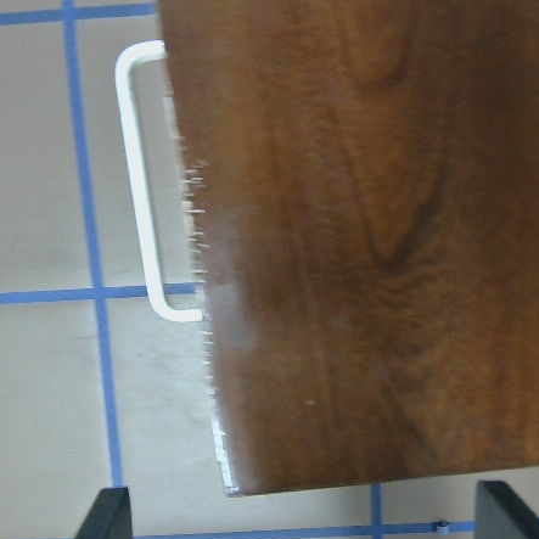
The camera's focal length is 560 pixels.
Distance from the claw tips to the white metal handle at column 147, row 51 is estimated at 27cm.
